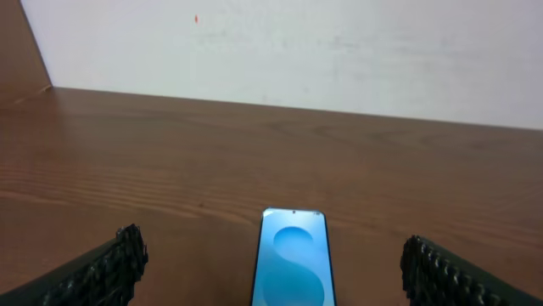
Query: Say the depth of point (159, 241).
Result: 291 mm
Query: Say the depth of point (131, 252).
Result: 94 mm
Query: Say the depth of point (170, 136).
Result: 477 mm
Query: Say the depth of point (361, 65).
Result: 557 mm
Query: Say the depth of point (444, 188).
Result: 402 mm
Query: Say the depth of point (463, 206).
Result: 369 mm
